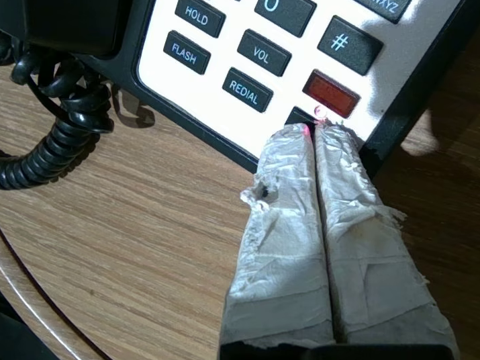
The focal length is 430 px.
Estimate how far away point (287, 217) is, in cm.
9.0
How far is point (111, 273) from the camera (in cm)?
19.6
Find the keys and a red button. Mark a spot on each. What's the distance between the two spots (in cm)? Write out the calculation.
Keys: pixel (282, 9), depth ≈ 10.8 cm
Red button: pixel (331, 95), depth ≈ 11.3 cm
Offset in the image plane ≈ 2.5 cm
Depth offset = 11.3 - 10.8 = 0.5 cm
Total distance = √(offset in the image plane² + depth offset²) = √(2.5² + 0.5²) = 2.5 cm
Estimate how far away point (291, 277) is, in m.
0.08
